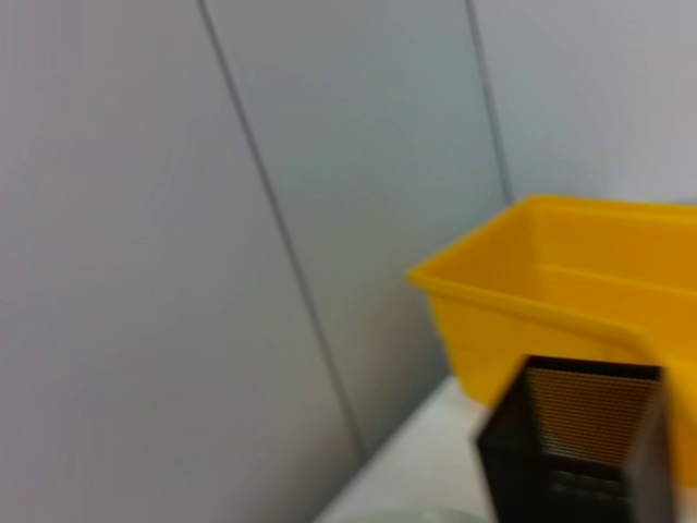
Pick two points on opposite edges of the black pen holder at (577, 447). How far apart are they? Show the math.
Physical size ~ 8.8 cm
Edge pixels: (477, 439), (667, 439)
Apparent size = 667 - 477 = 190 px
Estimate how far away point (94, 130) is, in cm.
35.2
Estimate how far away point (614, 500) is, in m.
0.284
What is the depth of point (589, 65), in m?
0.690
